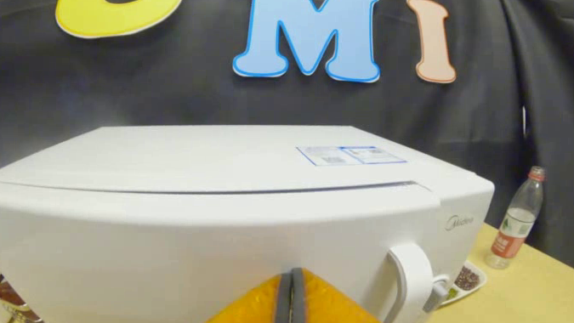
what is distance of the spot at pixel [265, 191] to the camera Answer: Roughly 15.6cm.
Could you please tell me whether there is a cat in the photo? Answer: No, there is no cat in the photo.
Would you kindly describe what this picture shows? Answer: A large white appliance stands on a table beside a plastic bottle, with colourful cut-out letters on a dark curtain behind and a gripper at the bottom edge.
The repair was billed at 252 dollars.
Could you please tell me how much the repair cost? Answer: 252 dollars.
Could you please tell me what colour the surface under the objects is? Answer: The surface is a pale yellow.
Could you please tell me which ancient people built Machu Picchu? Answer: Machu Picchu was built by the Inca.
